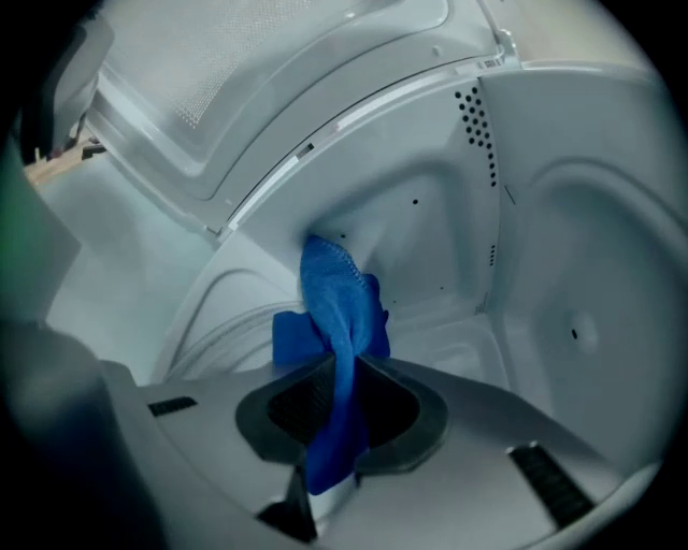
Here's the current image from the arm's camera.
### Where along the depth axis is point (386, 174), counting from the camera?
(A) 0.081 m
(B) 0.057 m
A

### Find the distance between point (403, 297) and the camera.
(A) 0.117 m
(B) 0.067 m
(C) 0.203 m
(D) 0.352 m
C

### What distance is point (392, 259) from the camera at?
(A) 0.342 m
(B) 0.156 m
B

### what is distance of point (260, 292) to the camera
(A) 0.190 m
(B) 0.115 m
B

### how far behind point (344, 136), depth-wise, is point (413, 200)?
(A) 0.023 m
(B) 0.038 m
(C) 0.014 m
B

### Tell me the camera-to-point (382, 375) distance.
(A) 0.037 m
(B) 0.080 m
B

